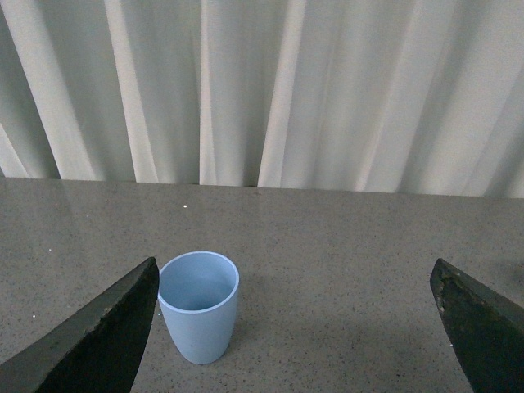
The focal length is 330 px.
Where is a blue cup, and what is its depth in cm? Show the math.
Pixel: (199, 282)
Edge pixels: (192, 361), (201, 251)
Size in the image = √((201 - 192)² + (361 - 251)²) = 110 px
Physical size ≈ 11.3 cm
Distance = focal length × physical size / size in the image = 330 × 11.3 / 110 = 33.9 cm
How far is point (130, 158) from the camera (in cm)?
65.5
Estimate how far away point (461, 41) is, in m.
0.518
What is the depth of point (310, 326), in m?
0.389
